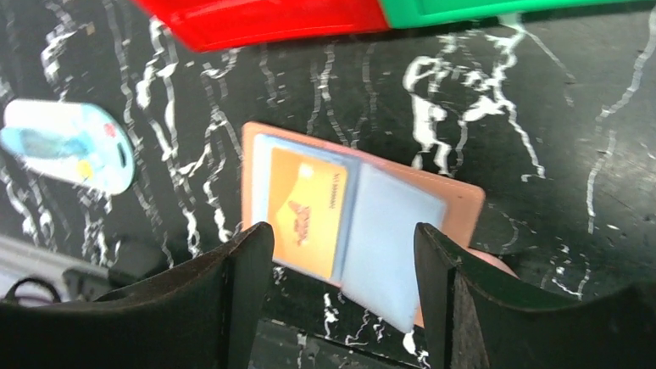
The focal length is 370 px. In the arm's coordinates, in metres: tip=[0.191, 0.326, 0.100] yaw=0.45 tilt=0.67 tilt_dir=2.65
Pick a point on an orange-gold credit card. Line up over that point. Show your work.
Orange-gold credit card: at (308, 180)
Spot straight below the gripper: (398, 177)
Gap right in the image ≈ -0.058 m
Gap up in the image ≈ -0.008 m
Image right, in the arm's axes = (cos(yaw), sin(yaw)) = (cos(0.45), sin(0.45)) = (0.900, 0.435)
Image up, in the arm's axes = (-sin(yaw), cos(yaw)) = (-0.435, 0.900)
Move = gap right * image right + gap up * image up = -0.058 * (0.900, 0.435) + (-0.008) * (-0.435, 0.900) = (-0.049, -0.032) m
Target = tip + move = (0.191, 0.326) + (-0.049, -0.032) = (0.142, 0.294) m
Distance to move = sqrt((-0.049)^2 + (-0.032)^2) = 0.059 m
Lined up to begin with (within 0.02 m)? 0.059 >= 0.02, so no
